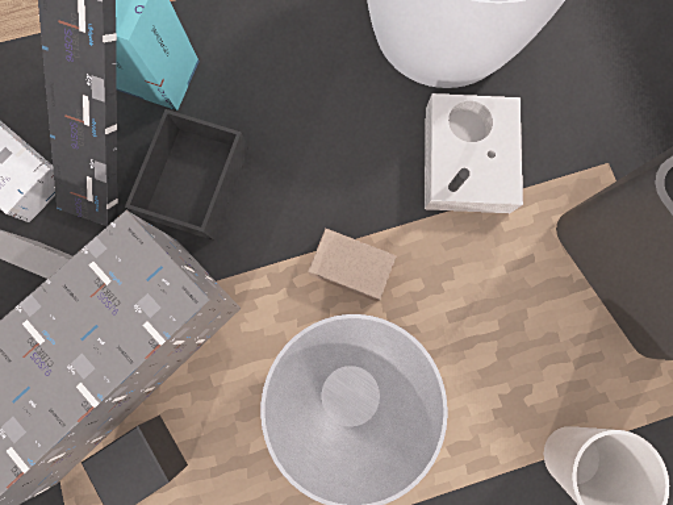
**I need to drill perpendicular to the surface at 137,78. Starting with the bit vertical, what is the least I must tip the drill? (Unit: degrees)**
90°

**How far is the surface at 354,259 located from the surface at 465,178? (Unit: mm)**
125mm

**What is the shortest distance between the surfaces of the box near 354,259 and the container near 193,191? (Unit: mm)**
103mm

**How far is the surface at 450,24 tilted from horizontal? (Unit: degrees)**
89°

